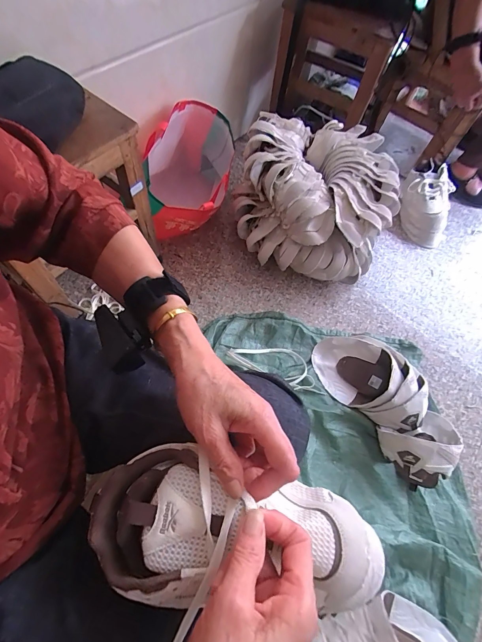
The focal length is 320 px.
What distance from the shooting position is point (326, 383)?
751 mm

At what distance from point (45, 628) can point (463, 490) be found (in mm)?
763

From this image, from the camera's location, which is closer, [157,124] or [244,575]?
[244,575]

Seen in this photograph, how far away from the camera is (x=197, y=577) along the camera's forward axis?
23.2 cm

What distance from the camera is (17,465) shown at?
0.255m

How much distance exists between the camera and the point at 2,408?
9.30 inches

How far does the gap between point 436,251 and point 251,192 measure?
1.880ft

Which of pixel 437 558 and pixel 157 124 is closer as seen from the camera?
pixel 437 558

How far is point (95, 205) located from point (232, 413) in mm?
218

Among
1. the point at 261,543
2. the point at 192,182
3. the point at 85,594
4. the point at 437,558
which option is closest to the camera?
the point at 261,543

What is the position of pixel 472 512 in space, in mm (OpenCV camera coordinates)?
(479, 396, 654)

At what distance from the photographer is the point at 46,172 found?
0.267m

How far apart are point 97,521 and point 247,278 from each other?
686 millimetres

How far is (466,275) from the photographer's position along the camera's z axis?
0.902 metres

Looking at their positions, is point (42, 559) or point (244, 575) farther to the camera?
point (42, 559)

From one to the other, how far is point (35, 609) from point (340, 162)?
2.940 feet

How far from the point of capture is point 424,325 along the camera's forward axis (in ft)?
2.740

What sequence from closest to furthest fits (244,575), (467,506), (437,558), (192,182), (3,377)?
(244,575) → (3,377) → (437,558) → (467,506) → (192,182)

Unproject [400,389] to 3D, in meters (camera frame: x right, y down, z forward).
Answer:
(0.330, 0.141, 0.656)

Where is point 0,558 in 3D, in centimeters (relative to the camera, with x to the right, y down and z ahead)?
(-18.9, 18.7, 24.8)

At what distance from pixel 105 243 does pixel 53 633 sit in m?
0.315

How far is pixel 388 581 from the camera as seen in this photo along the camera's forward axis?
0.592 meters

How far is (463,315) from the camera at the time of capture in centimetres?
85.0
